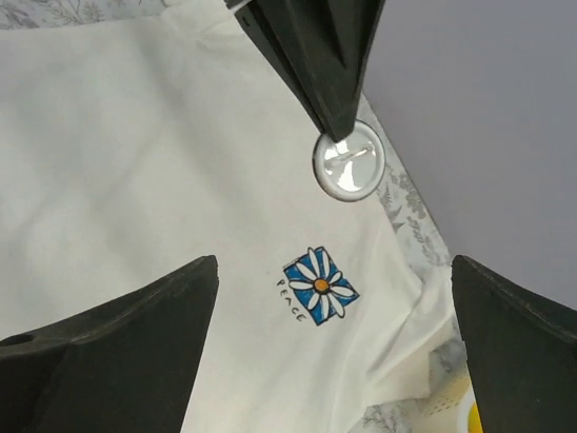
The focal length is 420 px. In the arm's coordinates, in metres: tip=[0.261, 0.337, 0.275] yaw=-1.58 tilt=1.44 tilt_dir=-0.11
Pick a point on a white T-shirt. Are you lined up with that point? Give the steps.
White T-shirt: at (155, 142)
Going straight down, the gripper lands at: (134, 365)
Gap right in the picture ≈ -0.032 m (measured in the arm's xy plane; from this camera angle, the point appears right of the landing spot)
Gap up in the picture ≈ 0.203 m
Picture right, in the arm's axes = (cos(yaw), sin(yaw)) = (cos(-1.58), sin(-1.58)) = (-0.009, -1.000)
Picture up, in the arm's axes = (-sin(yaw), cos(yaw)) = (1.000, -0.009)
Move = gap right * picture right + gap up * picture up = -0.032 * (-0.009, -1.000) + 0.203 * (1.000, -0.009) = (0.203, 0.030) m
Goal = tip + move = (0.261, 0.337) + (0.203, 0.030) = (0.464, 0.367) m
Distance to move = sqrt(0.203^2 + 0.030^2) = 0.205 m
Lined up (within 0.02 m)? 0.205 >= 0.02, so no
